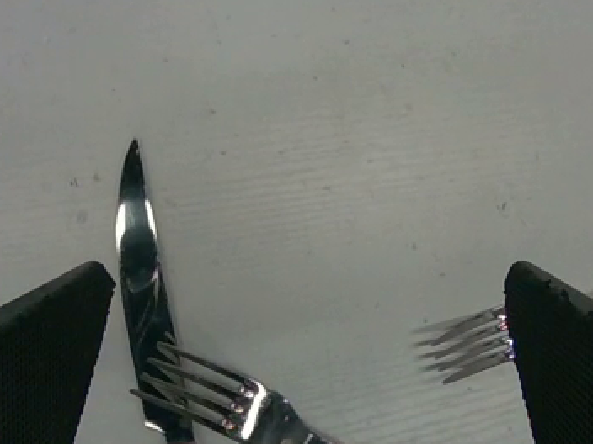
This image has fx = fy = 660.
Question: A robot computes the horizontal offset from the knife near (138, 283) to the pink fork near (292, 436) in image pixels, with x increasing rightward. Is that offset positive or negative?
Answer: positive

Question: If the pink fork near (292, 436) slides right in the image, does the sideways gap between it and the knife near (138, 283) get smaller?
Answer: no

Question: If you read the image row by row starting at the bottom edge, which of the pink fork near (292, 436) or the knife near (138, 283) comes up first?
Answer: the pink fork

Question: Reading the picture as a north-up map, is the knife near (138, 283) further south than the pink fork near (292, 436)?
Answer: no

